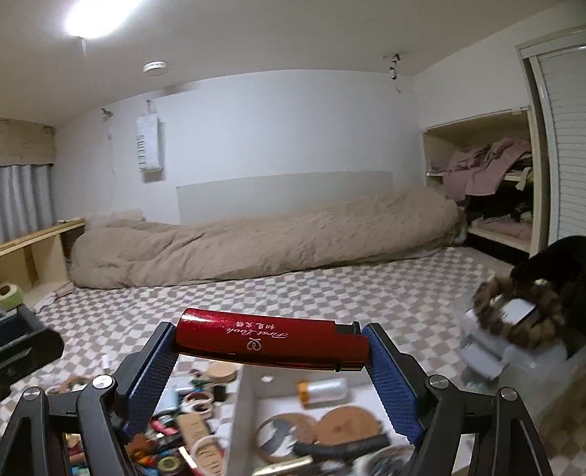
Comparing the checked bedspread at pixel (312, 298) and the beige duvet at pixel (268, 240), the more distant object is the beige duvet.
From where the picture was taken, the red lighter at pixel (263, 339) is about 4 inches away.
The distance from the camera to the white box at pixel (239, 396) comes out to 13 inches.
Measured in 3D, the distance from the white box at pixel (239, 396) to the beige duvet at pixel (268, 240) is 32 inches.
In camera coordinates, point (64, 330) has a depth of 25 inches.
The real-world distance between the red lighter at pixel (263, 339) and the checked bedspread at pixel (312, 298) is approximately 30 inches.
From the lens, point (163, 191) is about 50 inches away.
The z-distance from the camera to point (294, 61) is 46 inches.
